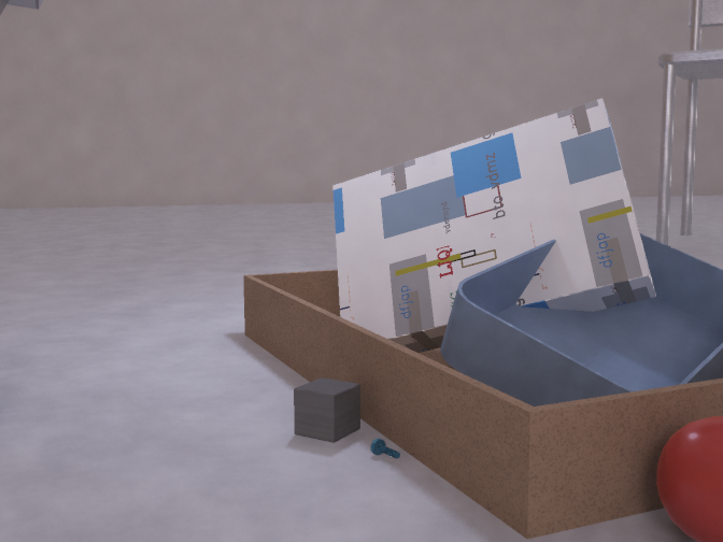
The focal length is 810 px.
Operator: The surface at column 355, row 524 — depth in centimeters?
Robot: about 48.3cm
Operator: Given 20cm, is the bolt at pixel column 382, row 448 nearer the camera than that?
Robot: no
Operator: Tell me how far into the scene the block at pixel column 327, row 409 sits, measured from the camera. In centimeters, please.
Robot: about 62.1cm
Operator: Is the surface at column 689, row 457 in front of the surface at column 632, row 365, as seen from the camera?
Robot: yes
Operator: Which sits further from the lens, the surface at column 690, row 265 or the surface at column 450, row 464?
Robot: the surface at column 690, row 265
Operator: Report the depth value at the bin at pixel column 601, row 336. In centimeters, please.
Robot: about 72.1cm
